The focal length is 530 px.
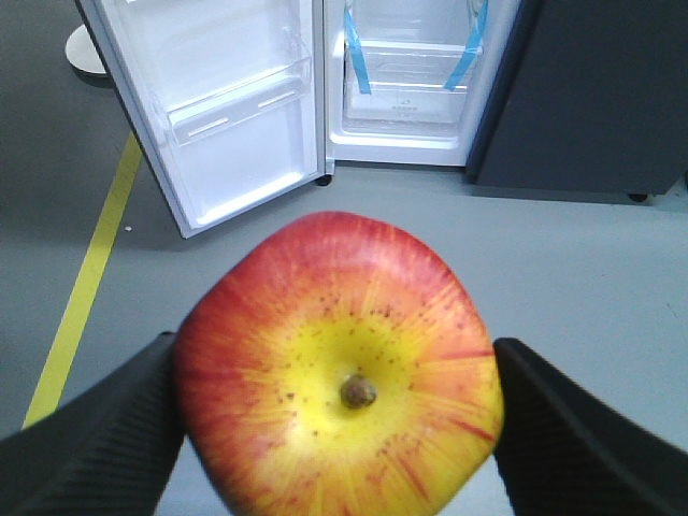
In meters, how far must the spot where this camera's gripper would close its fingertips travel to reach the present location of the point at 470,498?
1.02

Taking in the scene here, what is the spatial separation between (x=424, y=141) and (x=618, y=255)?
547 millimetres

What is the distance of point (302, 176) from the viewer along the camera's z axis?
4.253 ft

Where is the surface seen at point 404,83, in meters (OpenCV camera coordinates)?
(0.144, -0.366, 1.230)

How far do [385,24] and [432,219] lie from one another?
1.590ft

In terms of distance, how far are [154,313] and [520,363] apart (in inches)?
46.80

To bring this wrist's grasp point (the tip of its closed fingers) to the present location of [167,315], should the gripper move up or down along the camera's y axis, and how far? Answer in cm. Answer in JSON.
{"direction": "down", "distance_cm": 13.7}

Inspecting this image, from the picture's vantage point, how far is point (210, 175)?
1.12m

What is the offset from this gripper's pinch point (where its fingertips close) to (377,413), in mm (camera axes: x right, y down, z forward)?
(7, 3, -18)

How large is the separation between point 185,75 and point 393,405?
888 mm

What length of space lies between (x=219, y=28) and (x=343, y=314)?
857mm

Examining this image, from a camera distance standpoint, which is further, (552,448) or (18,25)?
(18,25)

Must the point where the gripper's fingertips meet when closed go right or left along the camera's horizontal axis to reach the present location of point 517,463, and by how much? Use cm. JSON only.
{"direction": "right", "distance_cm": 3.4}

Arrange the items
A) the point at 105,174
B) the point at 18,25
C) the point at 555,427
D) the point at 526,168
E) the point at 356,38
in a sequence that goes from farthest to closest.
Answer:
the point at 18,25
the point at 105,174
the point at 526,168
the point at 356,38
the point at 555,427

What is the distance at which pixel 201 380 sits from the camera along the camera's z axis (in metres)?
0.10

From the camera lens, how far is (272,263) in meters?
0.11

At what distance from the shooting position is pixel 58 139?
1.47 meters

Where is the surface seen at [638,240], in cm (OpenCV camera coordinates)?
(72.7, -0.2, 131.2)

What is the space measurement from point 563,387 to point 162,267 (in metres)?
1.25

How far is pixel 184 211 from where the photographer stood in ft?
3.77

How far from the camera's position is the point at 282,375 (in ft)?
0.33

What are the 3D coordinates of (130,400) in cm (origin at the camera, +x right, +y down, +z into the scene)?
(-3.4, 2.6, 8.6)

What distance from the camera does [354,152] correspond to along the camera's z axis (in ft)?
4.53

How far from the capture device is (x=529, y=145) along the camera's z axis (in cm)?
121.1

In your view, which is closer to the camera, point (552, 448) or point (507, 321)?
point (552, 448)

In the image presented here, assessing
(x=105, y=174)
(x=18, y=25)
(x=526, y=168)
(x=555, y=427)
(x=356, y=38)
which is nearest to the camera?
(x=555, y=427)
